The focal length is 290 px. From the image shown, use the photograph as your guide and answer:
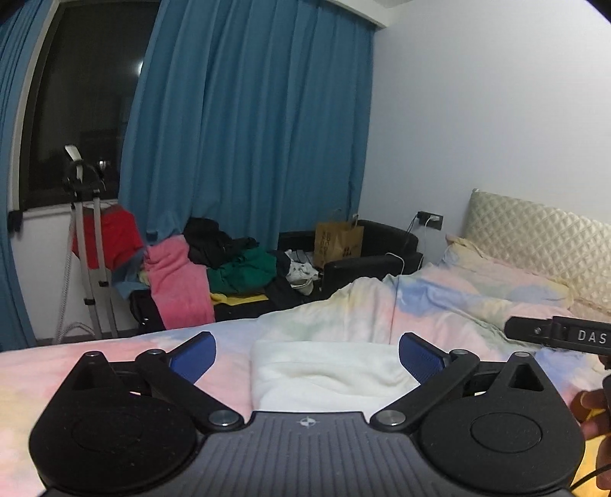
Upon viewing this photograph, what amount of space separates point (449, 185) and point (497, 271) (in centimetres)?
67.6

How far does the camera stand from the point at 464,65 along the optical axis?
46.14 inches

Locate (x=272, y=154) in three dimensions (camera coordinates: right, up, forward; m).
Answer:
(-0.238, 0.765, 1.786)

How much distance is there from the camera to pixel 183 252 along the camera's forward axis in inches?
56.04

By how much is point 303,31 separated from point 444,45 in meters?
1.01

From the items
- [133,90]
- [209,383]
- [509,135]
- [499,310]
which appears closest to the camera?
[209,383]

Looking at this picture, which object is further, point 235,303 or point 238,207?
point 238,207

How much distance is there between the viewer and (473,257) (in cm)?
117.2

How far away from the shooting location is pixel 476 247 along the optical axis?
1.26 metres

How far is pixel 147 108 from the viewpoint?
1263 mm

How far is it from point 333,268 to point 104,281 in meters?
1.14

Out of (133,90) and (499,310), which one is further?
(133,90)

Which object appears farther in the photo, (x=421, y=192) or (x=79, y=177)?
(x=421, y=192)

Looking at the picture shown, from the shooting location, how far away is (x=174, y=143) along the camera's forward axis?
1426 mm

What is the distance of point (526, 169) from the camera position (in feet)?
3.42

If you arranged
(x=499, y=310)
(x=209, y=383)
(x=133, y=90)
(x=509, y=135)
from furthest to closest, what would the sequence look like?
1. (x=133, y=90)
2. (x=509, y=135)
3. (x=499, y=310)
4. (x=209, y=383)

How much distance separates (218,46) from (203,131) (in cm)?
59.6

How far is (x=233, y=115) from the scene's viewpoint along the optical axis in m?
1.55

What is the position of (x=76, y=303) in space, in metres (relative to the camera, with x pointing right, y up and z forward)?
(-1.492, -0.219, 1.384)

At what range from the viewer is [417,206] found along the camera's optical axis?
1.69 metres

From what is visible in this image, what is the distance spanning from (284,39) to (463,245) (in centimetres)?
179.0

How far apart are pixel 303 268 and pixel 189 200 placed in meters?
0.80

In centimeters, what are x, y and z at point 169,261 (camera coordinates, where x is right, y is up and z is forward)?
(-70.9, 4.1, 134.7)
